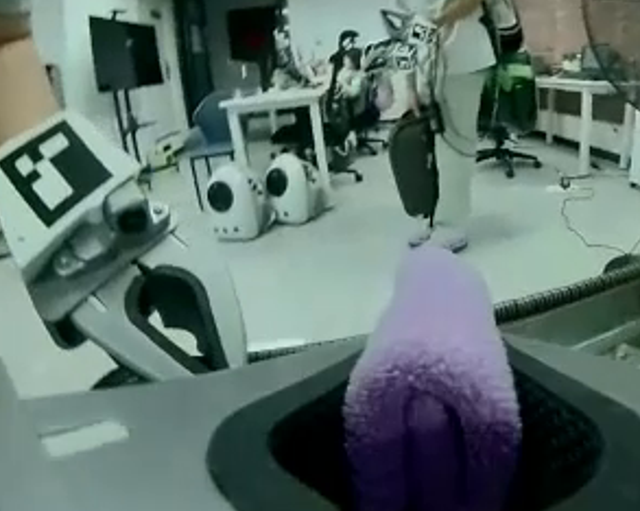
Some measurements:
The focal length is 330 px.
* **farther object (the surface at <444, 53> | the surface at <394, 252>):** the surface at <394, 252>
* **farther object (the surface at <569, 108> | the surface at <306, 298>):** the surface at <569, 108>
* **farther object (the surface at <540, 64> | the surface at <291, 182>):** the surface at <540, 64>
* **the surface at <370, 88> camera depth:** 3.00m
